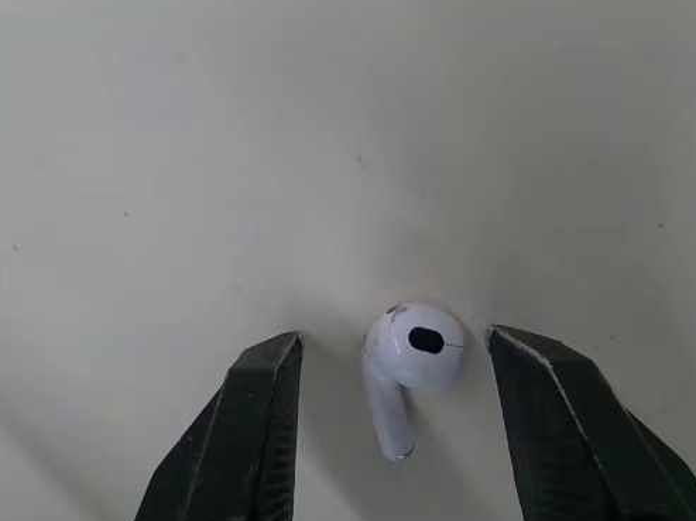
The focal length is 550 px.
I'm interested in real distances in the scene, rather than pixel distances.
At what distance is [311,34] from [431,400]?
6.7 centimetres

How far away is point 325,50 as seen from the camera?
0.09 metres

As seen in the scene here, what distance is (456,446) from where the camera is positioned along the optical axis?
0.10m

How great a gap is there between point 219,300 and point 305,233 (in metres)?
0.02

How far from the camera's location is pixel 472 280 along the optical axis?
0.10 metres

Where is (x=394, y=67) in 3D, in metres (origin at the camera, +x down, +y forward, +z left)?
(-0.032, 0.092, -0.008)

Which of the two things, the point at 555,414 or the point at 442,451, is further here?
the point at 442,451

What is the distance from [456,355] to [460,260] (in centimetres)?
1.7

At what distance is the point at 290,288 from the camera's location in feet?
0.33

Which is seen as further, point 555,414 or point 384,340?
point 384,340

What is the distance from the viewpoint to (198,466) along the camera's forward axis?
6.4cm

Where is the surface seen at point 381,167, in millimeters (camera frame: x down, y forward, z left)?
(-16, 96, -6)

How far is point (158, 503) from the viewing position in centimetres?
6.1

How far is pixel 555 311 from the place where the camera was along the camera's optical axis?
9.7cm

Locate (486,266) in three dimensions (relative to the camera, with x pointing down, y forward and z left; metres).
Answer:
(0.001, 0.097, -0.025)

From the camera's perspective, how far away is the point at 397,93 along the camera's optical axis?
0.305 ft

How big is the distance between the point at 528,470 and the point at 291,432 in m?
0.04

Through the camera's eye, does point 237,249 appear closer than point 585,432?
No

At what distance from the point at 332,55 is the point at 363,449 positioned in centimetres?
7.1

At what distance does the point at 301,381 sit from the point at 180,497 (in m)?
0.04

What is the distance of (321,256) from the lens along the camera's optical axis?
0.10 metres
